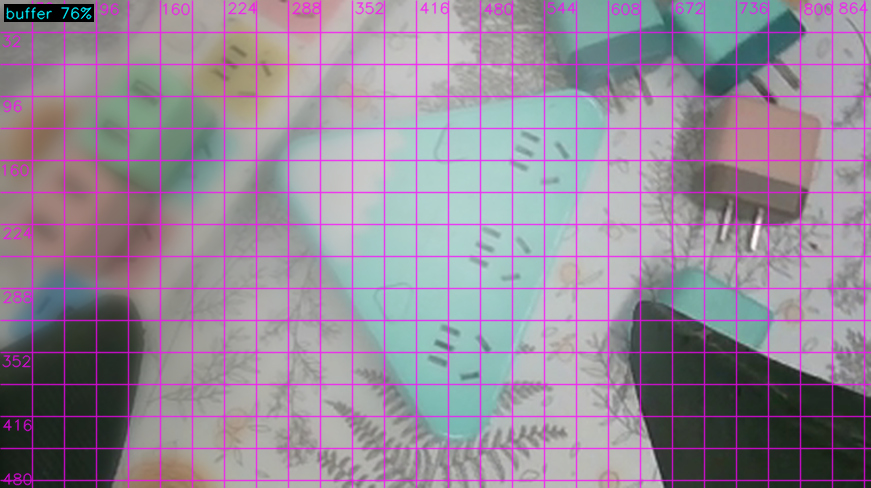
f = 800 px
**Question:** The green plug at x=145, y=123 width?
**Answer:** Approx. 0.041 metres

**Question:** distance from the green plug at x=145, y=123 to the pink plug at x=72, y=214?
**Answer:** Approx. 0.041 metres

